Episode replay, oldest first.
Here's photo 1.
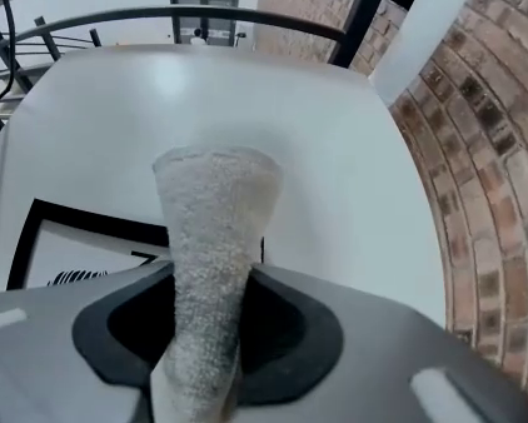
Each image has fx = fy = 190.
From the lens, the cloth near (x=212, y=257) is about 0.086 m away.
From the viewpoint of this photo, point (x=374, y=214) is 0.199 m away.
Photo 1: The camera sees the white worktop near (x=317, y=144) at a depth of 0.204 m.
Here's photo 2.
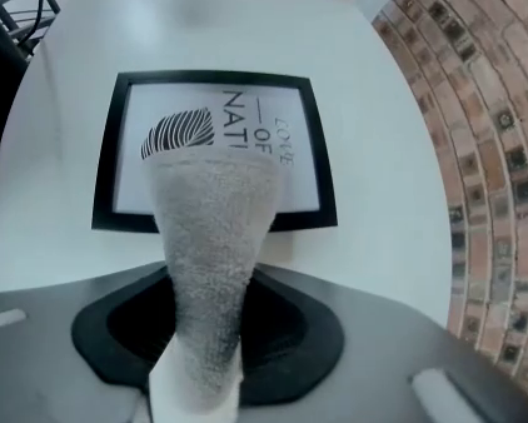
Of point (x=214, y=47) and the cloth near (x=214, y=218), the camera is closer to the cloth near (x=214, y=218).
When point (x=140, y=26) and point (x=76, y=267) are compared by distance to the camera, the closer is point (x=76, y=267).
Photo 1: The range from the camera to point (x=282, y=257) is 0.156 m.
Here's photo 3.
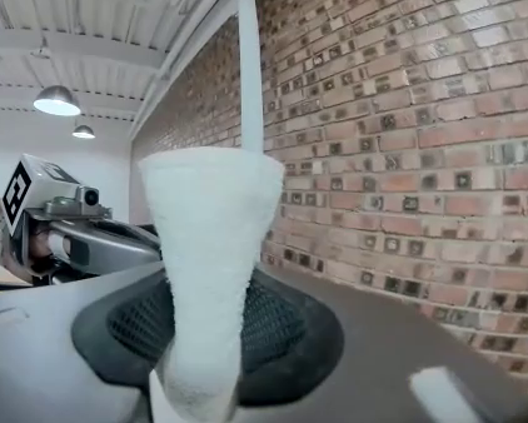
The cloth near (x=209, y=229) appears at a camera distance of 0.074 m.
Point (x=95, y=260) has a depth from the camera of 0.100 m.
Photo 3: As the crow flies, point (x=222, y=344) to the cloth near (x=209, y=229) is 0.062 m.
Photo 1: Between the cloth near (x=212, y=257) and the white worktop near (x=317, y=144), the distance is 0.173 m.
